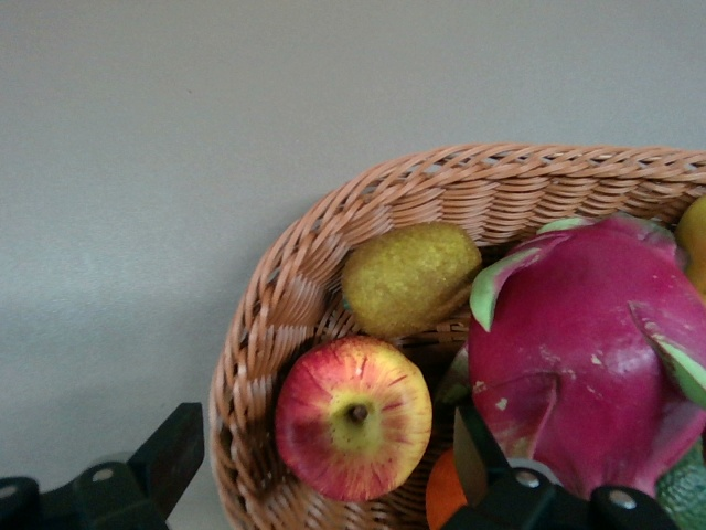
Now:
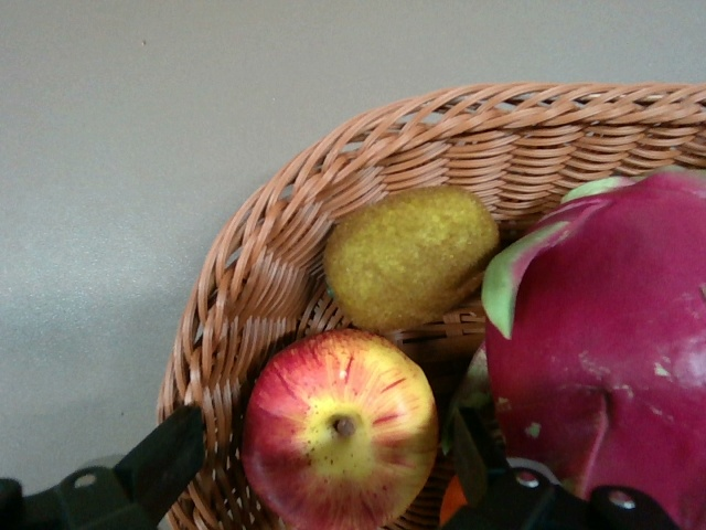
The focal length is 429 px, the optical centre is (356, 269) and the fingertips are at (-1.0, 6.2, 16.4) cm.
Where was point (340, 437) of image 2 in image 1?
[355, 420]
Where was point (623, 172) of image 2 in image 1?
[584, 211]
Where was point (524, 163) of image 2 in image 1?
[504, 203]
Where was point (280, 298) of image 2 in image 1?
[305, 310]
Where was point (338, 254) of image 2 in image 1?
[354, 276]
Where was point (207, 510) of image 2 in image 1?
[248, 477]
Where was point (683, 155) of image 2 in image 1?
[630, 199]
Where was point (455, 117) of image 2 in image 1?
[449, 169]
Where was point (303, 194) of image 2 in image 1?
[330, 229]
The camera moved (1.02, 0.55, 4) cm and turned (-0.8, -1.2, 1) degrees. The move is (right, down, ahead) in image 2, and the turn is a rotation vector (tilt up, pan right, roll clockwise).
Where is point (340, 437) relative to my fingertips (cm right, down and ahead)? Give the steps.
Same point in image 1: (355, 420)
Lens distortion: small
Corrected for the turn = (355, 420) rotated by (0.8, 1.2, -1) degrees = (367, 413)
Parallax in x = 367 - 340 = 27 px
Pixels from centre = 367 - 356 = 11 px
Depth = (focal length · move right - pixels from centre · move ahead) / parallax = (429 · 1.02 - 11 · 4) / 27 = (437.58 - 44) / 27 = 393.58 / 27 = 14.6 cm
Right of the camera = (x - centre x) · depth / focal length = (340 - 356) · 14.6 / 429 = -0.5 cm
Down from the camera = (y - centre y) · depth / focal length = (437 - 269) · 14.6 / 429 = 5.7 cm
Offset = (right, down, depth) - fingertips = (-0.5, 5.7, 14.6) - (-1.0, 6.2, 16.4) = (0.5, -0.5, -1.8) cm
If I closed now, would that point be between the fingertips? yes
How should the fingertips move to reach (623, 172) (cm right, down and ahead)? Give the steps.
Same point in image 1: (584, 211)
Lens distortion: small
Corrected for the turn = (584, 211) rotated by (0.8, 1.2, -1) degrees = (595, 200)
Parallax in x = 595 - 623 = -28 px
Pixels from centre = 595 - 356 = 239 px
Depth = (focal length · move right - pixels from centre · move ahead) / parallax = (429 · 1.02 - 239 · 4) / (-28) = (437.58 - 956) / (-28) = -518.42 / (-28) = 18.5 cm
Right of the camera ≈ 11.7 cm
Down from the camera ≈ -4.2 cm
Offset = (right, down, depth) - fingertips = (11.7, -4.2, 18.5) - (-1.0, 6.2, 16.4) = (12.7, -10.4, 2.1) cm
If I closed now, would that point be between the fingertips? no
